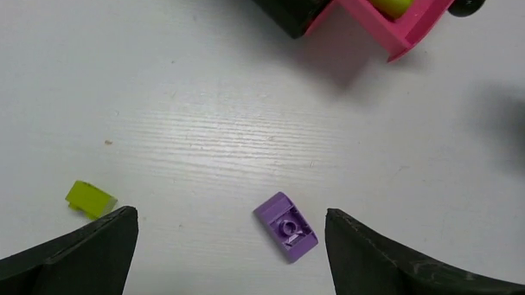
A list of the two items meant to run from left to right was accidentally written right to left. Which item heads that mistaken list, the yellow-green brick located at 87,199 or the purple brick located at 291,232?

The purple brick.

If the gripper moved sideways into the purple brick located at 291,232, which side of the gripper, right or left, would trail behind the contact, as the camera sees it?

Left.

